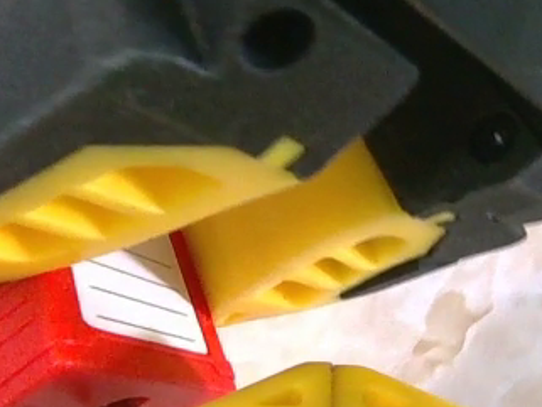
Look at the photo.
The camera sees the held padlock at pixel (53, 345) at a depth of 3.4in.
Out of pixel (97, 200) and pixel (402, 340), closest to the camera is pixel (97, 200).
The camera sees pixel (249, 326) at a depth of 15.0in.
